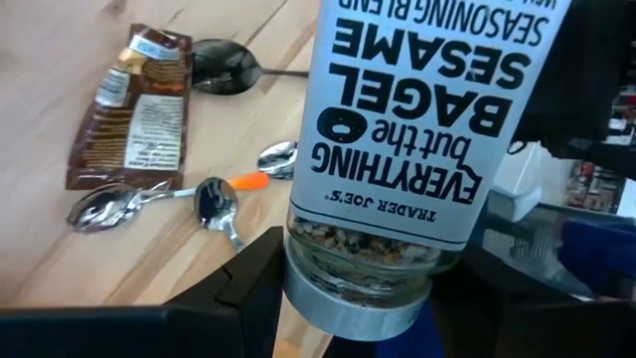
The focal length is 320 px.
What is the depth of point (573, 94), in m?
0.115
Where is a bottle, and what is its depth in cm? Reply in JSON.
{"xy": [427, 65], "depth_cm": 5.7}
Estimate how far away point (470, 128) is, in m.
0.060
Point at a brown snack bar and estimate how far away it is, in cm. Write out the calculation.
Location: (129, 145)
Endpoints: (124, 181), (140, 24)
Apparent size = √((140 − 124)² + (181 − 24)²) = 158 px
Real size ≈ 11.4 cm
Depth = focal length × real size ÷ apparent size = 320 × 11.4 ÷ 158 = 23.1 cm
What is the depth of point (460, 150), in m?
0.061
